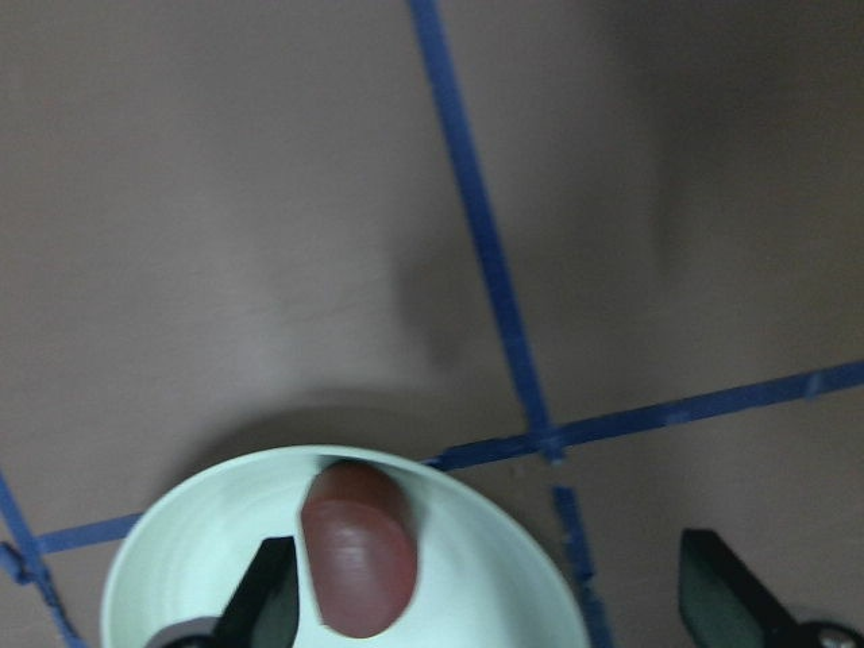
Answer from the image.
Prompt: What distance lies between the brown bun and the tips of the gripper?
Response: The gap between the jaw tips and the brown bun is about 2.8 inches.

